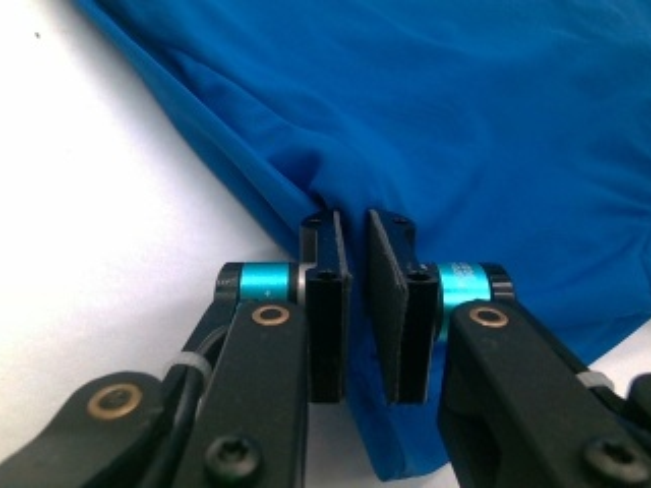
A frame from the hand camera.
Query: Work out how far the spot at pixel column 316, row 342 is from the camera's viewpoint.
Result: roughly 3.2 in
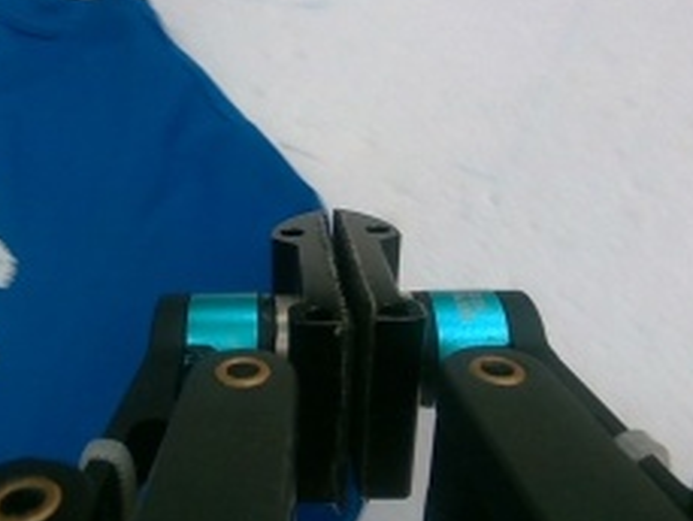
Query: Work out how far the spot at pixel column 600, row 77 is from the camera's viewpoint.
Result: roughly 8.6 in
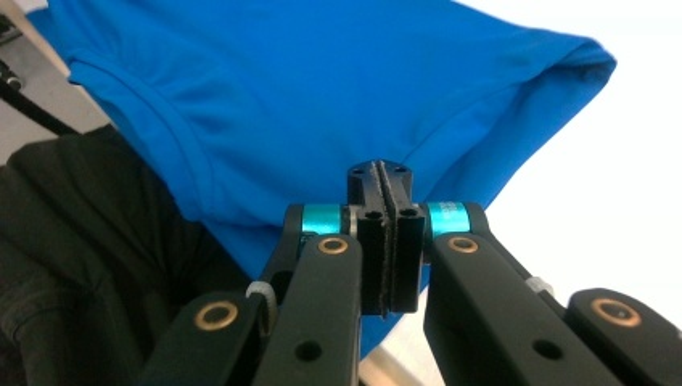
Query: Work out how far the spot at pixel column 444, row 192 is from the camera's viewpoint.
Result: roughly 7.9 in
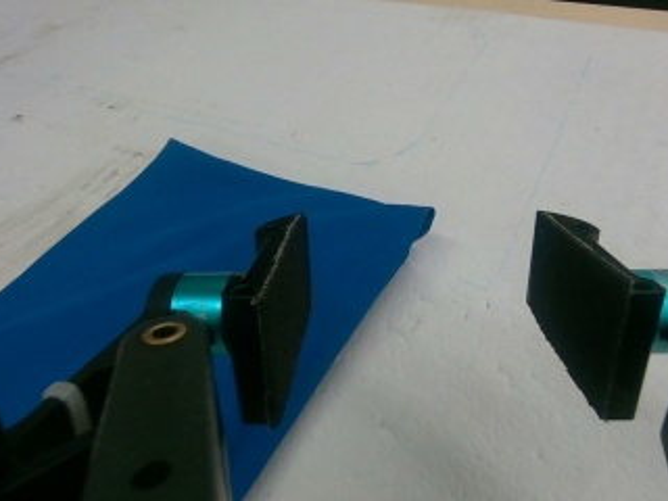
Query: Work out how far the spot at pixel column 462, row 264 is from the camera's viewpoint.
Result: roughly 7.7 in
